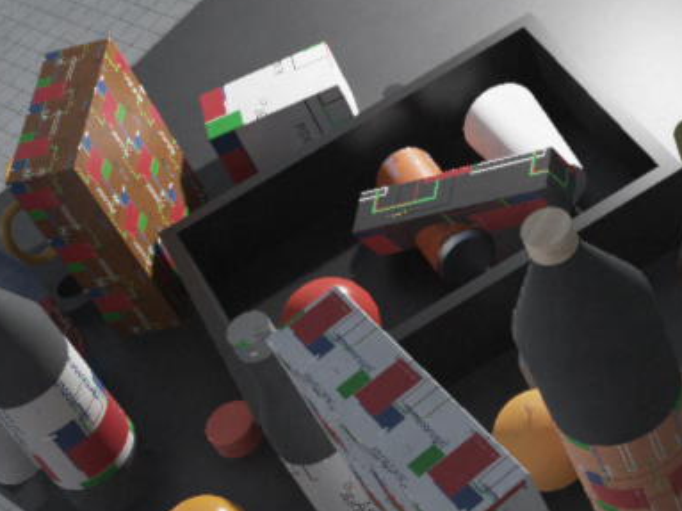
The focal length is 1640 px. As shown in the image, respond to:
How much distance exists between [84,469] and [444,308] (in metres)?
0.31

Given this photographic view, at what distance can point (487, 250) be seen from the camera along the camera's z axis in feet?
4.38

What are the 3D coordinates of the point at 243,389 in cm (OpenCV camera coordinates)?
(-7.5, 10.2, 126.8)

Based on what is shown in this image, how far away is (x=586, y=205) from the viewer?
136.2 centimetres

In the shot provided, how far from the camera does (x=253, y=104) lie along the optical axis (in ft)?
4.93

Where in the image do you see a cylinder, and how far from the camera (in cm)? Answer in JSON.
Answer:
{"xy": [234, 429], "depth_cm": 131.8}

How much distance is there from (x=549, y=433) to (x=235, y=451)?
0.945 feet

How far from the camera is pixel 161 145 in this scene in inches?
58.15

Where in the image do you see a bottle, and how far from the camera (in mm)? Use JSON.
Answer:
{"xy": [34, 381], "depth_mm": 1225}

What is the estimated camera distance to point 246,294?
1.44 metres

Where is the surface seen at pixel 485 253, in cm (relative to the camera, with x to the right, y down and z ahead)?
(11.8, -0.1, 133.8)

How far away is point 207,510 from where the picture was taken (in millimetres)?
1211

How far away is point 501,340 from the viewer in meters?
1.28

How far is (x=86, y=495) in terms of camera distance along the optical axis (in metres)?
1.32
